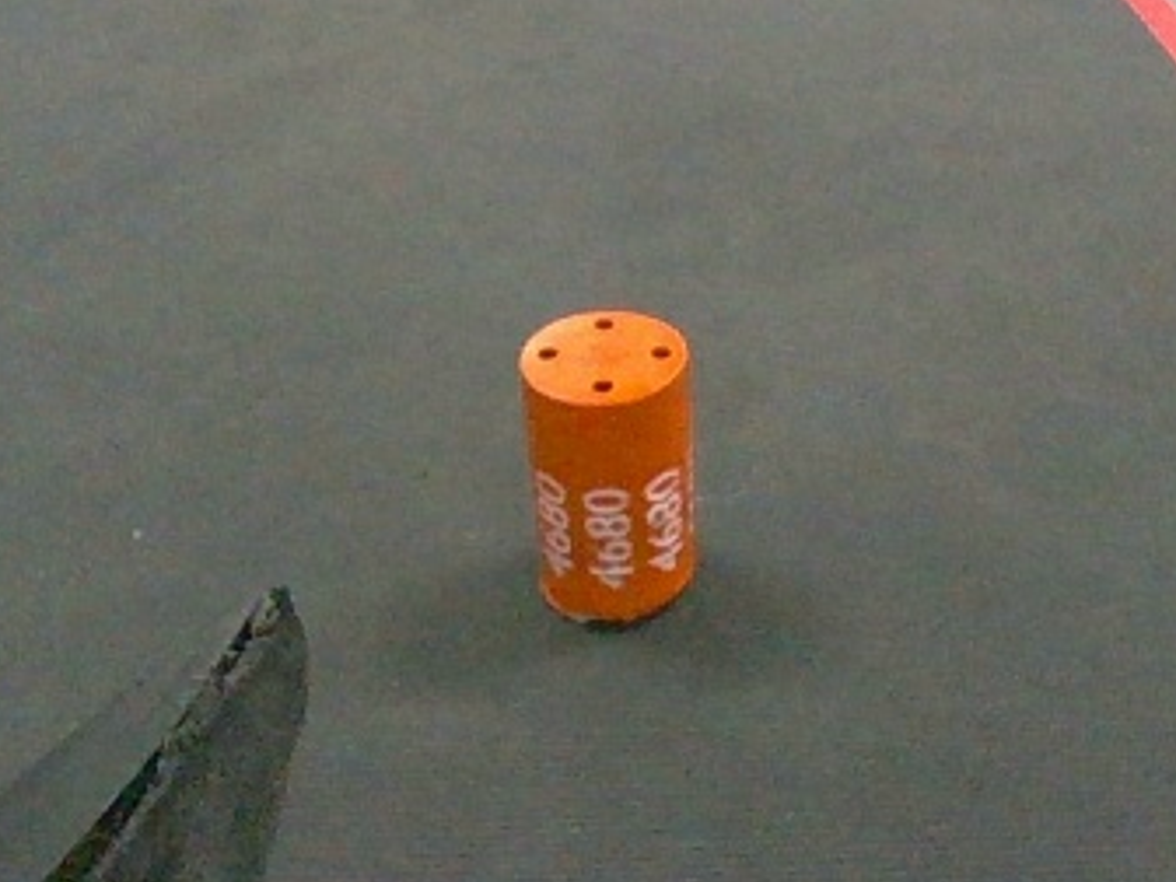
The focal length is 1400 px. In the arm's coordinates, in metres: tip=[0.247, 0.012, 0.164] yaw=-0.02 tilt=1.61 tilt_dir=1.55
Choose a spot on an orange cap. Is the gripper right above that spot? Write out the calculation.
Orange cap: pixel (607, 470)
Going straight down, the gripper lands: below the image
Gap right in the image: about -0.050 m
Gap up in the image: about 0.222 m
Image right, in the arm's axes = (cos(yaw), sin(yaw)) = (cos(-0.02), sin(-0.02)) = (1.000, -0.020)
Image up, in the arm's axes = (-sin(yaw), cos(yaw)) = (0.020, 1.000)
Move = gap right * image right + gap up * image up = -0.050 * (1.000, -0.020) + 0.222 * (0.020, 1.000) = (-0.046, 0.223) m
New position = tip + move = (0.247, 0.012) + (-0.046, 0.223) = (0.201, 0.235) m
Distance to move = sqrt((-0.046)^2 + 0.223^2) = 0.228 m
Lined up (within 0.02 m)? 0.228 >= 0.02, so no
